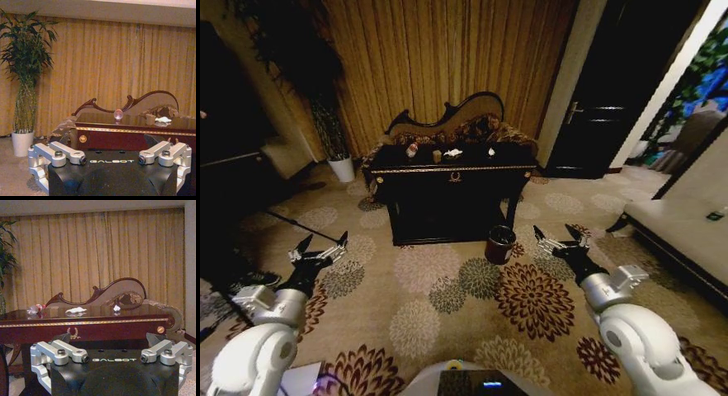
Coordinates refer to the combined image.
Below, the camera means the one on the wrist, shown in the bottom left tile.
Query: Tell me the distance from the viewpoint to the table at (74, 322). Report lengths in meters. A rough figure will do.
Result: 1.0 m
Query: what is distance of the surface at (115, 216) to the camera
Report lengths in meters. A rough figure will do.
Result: 3.0 m
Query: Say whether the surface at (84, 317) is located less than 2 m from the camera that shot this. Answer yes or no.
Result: Yes
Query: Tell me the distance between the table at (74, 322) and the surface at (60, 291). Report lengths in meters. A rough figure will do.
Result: 2.2 m
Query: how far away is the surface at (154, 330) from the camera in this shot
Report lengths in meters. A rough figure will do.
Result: 1.0 m
